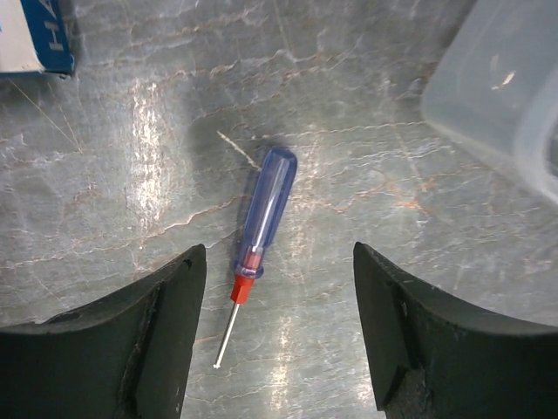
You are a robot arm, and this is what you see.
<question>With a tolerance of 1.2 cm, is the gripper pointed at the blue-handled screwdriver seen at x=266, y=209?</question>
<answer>nope</answer>
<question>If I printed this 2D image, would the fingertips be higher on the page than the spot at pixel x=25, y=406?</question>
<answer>yep</answer>
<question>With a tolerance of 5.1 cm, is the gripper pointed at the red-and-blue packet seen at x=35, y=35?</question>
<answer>nope</answer>
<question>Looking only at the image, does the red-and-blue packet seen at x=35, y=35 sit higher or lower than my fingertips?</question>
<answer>higher</answer>
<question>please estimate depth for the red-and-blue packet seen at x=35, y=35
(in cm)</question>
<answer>~13.7 cm</answer>
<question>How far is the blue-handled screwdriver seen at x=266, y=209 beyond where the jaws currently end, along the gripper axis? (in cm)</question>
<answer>~5.1 cm</answer>
